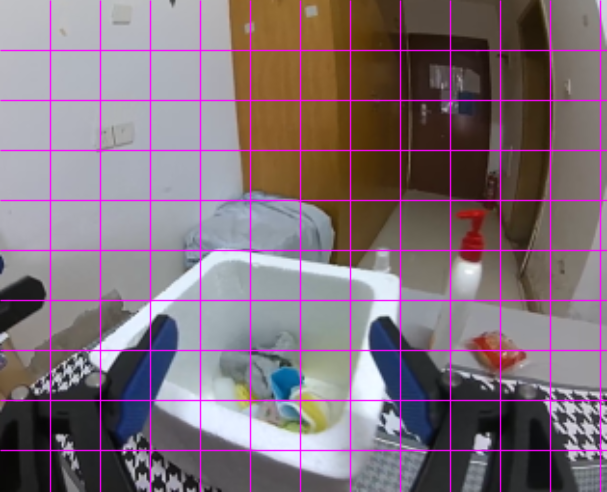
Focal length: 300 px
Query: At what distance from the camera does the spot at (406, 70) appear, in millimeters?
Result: Maybe 2819 mm.
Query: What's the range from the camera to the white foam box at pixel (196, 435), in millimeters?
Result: It's 123 mm away.
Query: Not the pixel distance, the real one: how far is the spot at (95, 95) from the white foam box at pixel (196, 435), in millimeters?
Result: 1164 mm or so.
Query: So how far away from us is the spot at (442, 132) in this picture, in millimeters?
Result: 3155 mm from the camera.
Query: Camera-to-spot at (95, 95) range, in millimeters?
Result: 781 mm.
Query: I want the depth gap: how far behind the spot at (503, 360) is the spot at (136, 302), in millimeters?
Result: I'd say 863 mm.
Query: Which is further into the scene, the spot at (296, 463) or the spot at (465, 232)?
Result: It's the spot at (465, 232).
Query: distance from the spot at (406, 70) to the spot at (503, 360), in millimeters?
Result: I get 3450 mm.
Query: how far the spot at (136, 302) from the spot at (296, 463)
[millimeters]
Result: 1304 mm
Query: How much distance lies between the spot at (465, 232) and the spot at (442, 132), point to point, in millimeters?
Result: About 1439 mm, straight-line.
